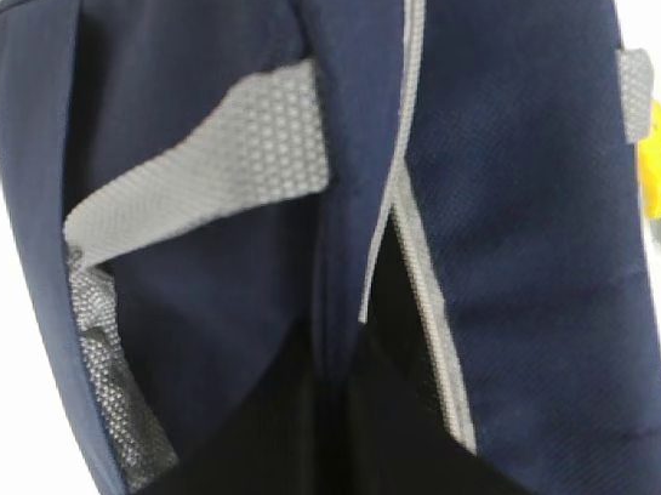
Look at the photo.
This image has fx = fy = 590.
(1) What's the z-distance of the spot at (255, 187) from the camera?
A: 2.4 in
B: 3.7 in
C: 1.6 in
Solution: B
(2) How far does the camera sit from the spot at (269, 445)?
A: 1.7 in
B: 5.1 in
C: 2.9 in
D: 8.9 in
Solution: C
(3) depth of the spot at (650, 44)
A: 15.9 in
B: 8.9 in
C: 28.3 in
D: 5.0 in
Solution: A
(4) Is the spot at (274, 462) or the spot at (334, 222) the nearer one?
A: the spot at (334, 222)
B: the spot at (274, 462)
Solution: B
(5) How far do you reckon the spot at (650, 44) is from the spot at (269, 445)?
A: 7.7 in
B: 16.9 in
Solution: B
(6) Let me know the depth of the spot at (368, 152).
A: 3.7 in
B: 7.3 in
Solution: A
